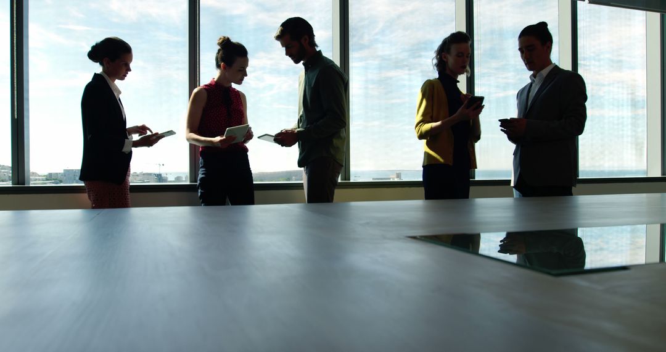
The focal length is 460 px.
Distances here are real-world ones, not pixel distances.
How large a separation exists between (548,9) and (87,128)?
15.2ft

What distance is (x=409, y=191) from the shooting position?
4234 millimetres

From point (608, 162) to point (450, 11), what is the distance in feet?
8.10

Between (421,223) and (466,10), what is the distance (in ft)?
14.6

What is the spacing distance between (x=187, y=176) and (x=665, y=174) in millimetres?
5317

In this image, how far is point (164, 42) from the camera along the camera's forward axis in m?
3.76

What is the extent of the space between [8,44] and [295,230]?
3779mm

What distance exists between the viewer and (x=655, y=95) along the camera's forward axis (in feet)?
17.5

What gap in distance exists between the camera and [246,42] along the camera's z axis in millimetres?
3949

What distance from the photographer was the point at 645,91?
17.6 feet

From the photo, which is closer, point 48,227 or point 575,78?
point 48,227

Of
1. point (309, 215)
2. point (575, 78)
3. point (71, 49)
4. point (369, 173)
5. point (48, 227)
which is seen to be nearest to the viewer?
point (48, 227)

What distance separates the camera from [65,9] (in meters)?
3.54

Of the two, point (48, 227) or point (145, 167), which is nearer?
point (48, 227)

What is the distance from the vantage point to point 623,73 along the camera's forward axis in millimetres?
5230

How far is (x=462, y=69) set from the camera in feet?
7.77

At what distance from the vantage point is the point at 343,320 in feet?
0.70

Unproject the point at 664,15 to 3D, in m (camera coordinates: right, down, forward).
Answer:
(3.76, -1.82, 5.25)

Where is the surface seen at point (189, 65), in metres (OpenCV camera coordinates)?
(-1.18, -0.90, 3.79)

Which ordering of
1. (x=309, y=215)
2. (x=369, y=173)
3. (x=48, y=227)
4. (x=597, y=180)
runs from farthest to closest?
(x=597, y=180) → (x=369, y=173) → (x=309, y=215) → (x=48, y=227)

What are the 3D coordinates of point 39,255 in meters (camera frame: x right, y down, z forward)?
(-0.27, 0.07, 0.43)

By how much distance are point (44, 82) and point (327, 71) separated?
250 centimetres

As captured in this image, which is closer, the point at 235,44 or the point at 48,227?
the point at 48,227
